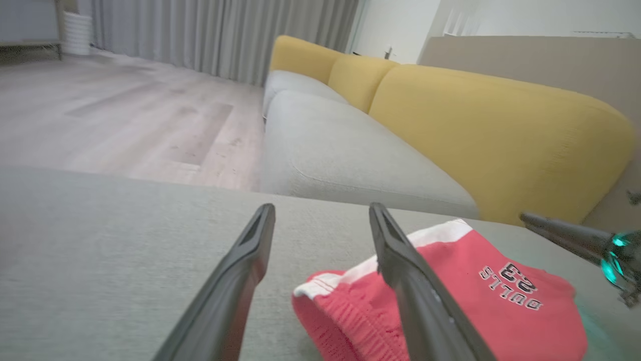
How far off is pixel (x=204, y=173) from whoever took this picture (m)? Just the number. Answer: 1.040
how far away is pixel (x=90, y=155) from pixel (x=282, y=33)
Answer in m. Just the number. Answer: 2.795
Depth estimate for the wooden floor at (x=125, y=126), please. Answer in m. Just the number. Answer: 1.212
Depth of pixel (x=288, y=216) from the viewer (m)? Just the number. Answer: 0.297
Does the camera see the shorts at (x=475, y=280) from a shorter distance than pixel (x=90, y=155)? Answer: Yes
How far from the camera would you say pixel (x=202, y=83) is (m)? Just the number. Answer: 2.445
